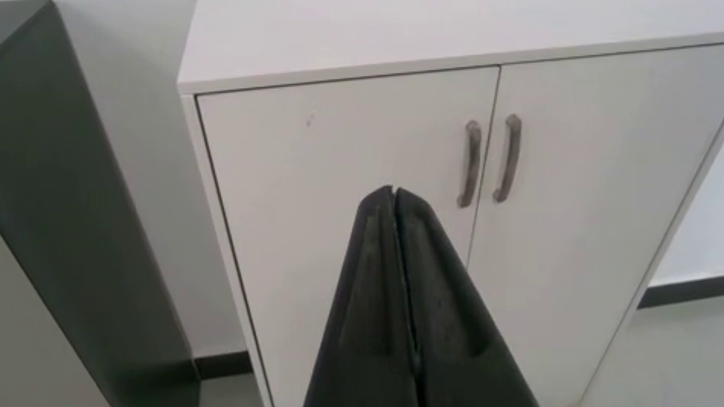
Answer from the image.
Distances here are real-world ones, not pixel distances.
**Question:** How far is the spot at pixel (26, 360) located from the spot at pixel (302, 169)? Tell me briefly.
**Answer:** roughly 378 mm

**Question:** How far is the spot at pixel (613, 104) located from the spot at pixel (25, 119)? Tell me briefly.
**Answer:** roughly 545 mm

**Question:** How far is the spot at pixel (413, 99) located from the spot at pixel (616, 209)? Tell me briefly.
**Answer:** roughly 283 mm

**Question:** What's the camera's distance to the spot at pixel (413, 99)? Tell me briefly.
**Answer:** 420 mm.

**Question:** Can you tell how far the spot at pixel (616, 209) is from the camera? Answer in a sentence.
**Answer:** The depth is 552 mm.

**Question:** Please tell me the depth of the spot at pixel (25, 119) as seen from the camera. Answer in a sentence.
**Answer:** The camera is 477 mm from the spot at pixel (25, 119).

